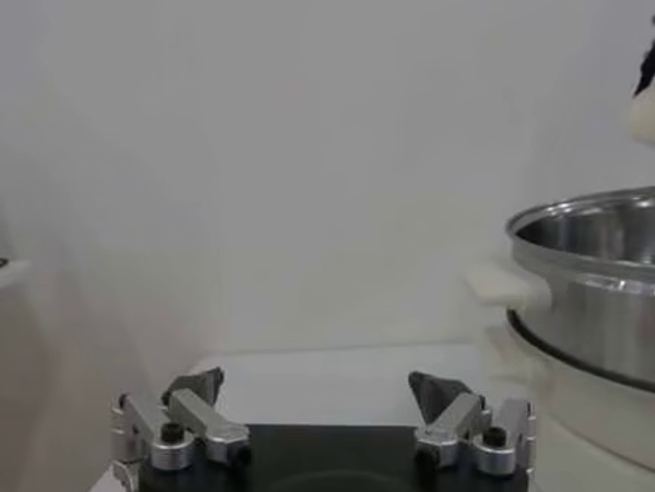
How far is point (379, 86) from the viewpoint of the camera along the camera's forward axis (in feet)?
2.099

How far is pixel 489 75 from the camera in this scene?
61.8 centimetres

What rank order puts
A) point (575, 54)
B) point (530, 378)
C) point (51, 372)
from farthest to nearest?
point (51, 372), point (575, 54), point (530, 378)

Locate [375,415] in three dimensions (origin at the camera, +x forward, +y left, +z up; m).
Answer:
(0.557, -0.054, -0.194)

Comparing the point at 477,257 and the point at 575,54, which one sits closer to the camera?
the point at 575,54

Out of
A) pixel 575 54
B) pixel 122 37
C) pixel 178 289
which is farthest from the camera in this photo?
pixel 178 289

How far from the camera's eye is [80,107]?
70.4cm

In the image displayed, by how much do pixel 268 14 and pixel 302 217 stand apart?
0.888 feet

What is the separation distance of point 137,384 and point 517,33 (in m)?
0.768

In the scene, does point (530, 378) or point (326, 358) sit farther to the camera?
point (326, 358)

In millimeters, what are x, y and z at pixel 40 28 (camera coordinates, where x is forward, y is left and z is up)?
(685, 413, 312)

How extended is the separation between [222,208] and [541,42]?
0.464 m

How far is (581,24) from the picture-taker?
59.0 cm

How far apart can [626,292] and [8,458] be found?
1079 millimetres

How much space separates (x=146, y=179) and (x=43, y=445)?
568 mm

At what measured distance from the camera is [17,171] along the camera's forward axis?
74.4cm

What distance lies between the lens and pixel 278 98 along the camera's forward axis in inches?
26.04

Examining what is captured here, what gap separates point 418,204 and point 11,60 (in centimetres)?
63.2

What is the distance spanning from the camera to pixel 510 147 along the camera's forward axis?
2.083 ft

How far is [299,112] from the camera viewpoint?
0.662 meters

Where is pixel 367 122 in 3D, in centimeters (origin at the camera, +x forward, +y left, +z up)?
(65.3, -5.2, 16.2)

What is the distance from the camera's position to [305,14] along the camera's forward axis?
0.631 m

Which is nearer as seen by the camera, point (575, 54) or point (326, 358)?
point (575, 54)
